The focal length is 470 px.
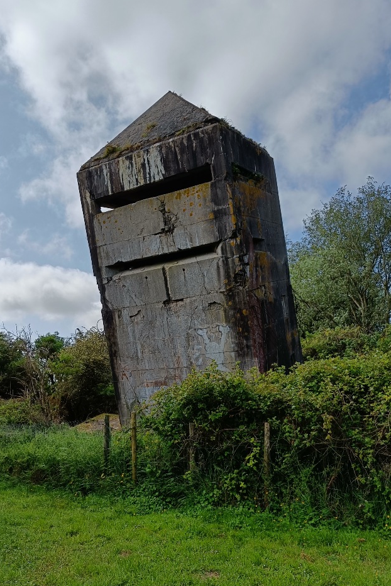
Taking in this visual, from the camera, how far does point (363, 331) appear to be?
16.0 m

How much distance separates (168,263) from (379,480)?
4.87 meters

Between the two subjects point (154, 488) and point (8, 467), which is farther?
point (8, 467)

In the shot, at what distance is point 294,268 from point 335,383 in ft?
50.3

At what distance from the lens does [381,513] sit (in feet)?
16.4

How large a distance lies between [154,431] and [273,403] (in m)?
1.67

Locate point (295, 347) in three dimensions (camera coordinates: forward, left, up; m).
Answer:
(9.10, -1.95, -1.06)

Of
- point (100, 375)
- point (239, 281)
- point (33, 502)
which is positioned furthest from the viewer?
point (100, 375)

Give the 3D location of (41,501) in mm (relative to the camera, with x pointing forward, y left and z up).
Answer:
(6321, 2085, -2826)

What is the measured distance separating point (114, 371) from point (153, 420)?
2762 millimetres

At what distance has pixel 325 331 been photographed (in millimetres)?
13488

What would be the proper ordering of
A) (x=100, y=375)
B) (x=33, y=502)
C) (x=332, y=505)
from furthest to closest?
(x=100, y=375)
(x=33, y=502)
(x=332, y=505)

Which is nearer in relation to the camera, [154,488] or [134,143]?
[154,488]

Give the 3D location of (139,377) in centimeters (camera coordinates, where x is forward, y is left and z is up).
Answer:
(846, 102, -153)

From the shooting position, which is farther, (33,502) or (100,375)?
(100,375)

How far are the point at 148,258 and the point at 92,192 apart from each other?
6.01 feet

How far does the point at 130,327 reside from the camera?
28.2 ft

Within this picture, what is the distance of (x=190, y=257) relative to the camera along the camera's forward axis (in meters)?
8.17

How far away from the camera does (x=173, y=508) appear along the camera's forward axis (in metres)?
5.75

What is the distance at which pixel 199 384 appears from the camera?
590 centimetres

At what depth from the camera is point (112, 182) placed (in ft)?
28.8

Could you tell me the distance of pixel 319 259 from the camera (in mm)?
19908

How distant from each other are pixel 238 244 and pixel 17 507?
16.3ft
